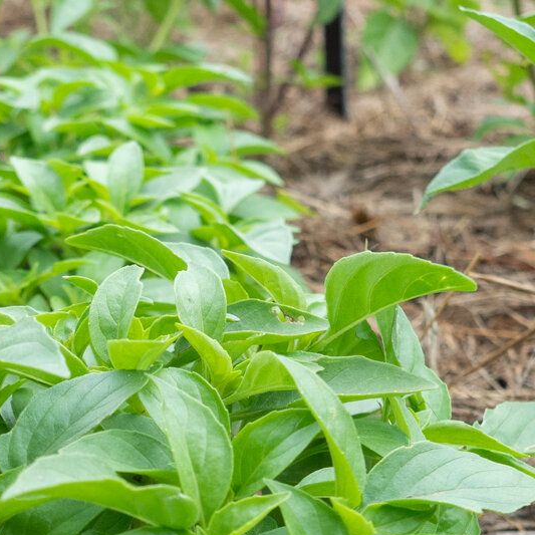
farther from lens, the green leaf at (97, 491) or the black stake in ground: the black stake in ground
